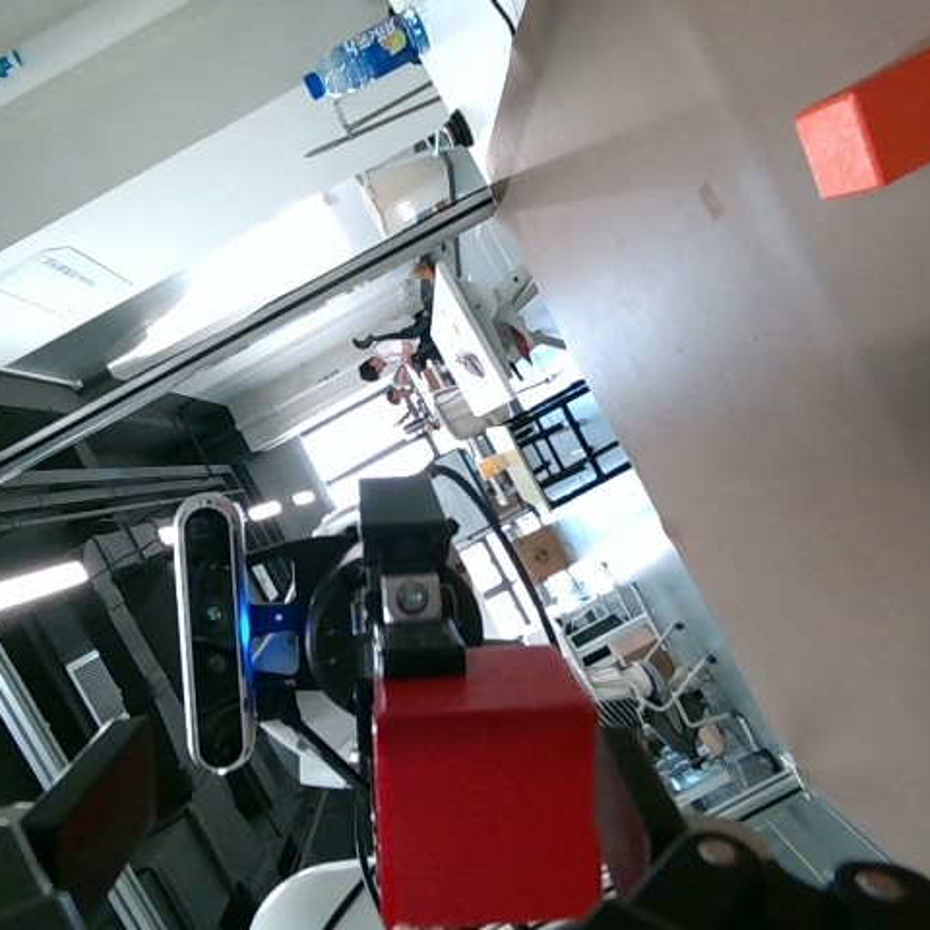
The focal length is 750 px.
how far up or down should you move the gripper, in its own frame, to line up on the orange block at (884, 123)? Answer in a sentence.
The up/down move of the end effector in its own frame that lines it up with the orange block at (884, 123) is 0.200 m up.

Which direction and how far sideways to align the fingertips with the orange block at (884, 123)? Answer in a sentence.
Laterally, the orange block at (884, 123) lies away from the gripper tips by 0.227 m to the right.

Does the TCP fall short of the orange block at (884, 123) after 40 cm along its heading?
No

